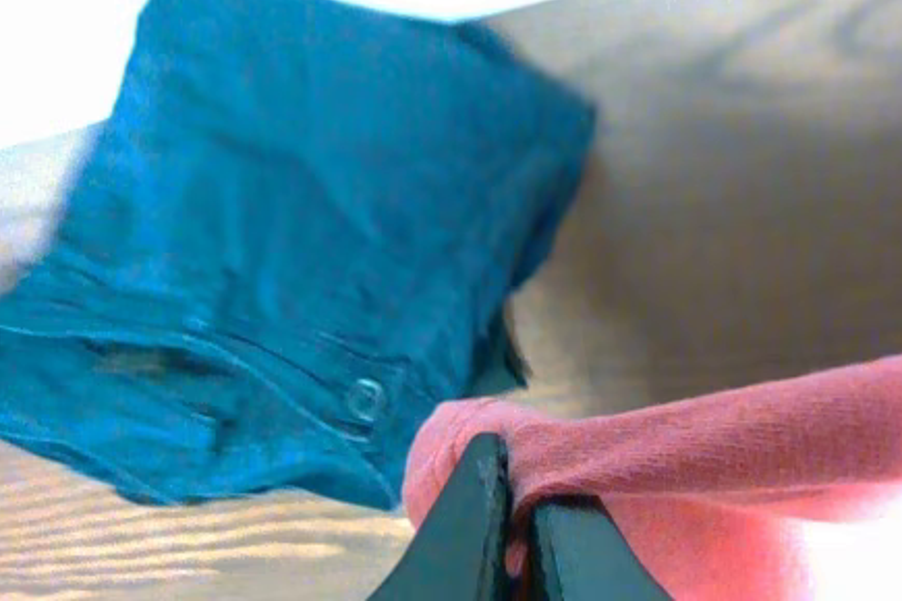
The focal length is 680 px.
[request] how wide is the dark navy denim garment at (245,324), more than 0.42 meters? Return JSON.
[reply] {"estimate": false}
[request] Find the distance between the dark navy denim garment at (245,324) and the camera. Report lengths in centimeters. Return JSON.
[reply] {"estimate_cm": 31.1}
